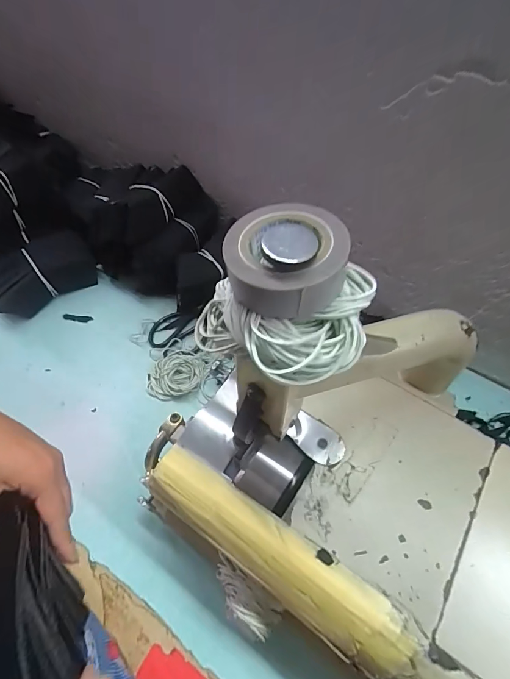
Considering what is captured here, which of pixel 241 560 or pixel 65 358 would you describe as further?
pixel 65 358

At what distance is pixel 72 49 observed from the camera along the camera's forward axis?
0.510m

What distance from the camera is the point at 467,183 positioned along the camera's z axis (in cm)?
37.3

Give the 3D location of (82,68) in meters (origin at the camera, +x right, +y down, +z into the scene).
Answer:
(-0.267, -0.421, 0.545)

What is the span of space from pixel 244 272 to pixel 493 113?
1.088 ft

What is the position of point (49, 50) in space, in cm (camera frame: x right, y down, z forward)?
(-32.1, -45.3, 54.9)

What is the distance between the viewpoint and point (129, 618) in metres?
0.373

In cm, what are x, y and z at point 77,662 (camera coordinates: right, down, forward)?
(-11.0, 20.1, 21.8)

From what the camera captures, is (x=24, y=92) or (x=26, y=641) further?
(x=24, y=92)

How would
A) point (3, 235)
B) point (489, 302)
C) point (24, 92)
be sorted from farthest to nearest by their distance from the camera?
point (24, 92)
point (3, 235)
point (489, 302)

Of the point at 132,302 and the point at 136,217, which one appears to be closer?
the point at 136,217

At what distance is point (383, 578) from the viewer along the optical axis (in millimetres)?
272

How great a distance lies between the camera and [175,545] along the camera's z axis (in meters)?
0.408

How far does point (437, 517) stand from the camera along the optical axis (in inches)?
11.64

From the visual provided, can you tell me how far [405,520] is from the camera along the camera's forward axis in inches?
11.62

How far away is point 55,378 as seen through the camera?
529 mm

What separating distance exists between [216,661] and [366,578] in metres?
0.205

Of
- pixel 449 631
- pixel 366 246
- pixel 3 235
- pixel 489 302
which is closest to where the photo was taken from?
pixel 449 631

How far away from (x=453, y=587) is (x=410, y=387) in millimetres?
168

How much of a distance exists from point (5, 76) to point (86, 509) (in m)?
0.818

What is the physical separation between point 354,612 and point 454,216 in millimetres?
401

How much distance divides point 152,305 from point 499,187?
0.495m

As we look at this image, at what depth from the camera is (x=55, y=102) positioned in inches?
26.64
